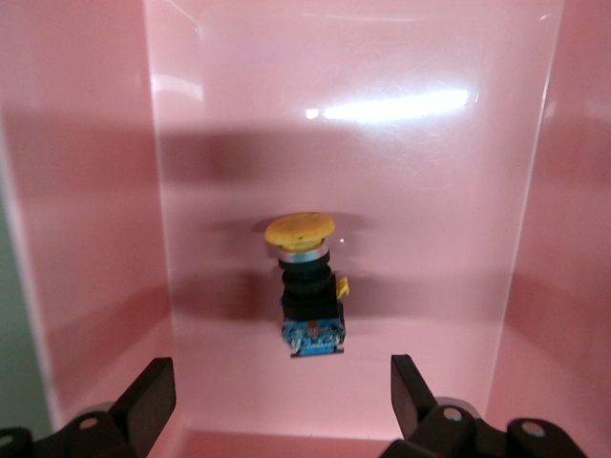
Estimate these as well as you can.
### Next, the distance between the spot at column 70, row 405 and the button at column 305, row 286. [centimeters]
About 12.1cm

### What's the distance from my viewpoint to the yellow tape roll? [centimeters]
Yellow tape roll not visible

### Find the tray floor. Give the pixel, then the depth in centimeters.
column 419, row 191, 21.6cm

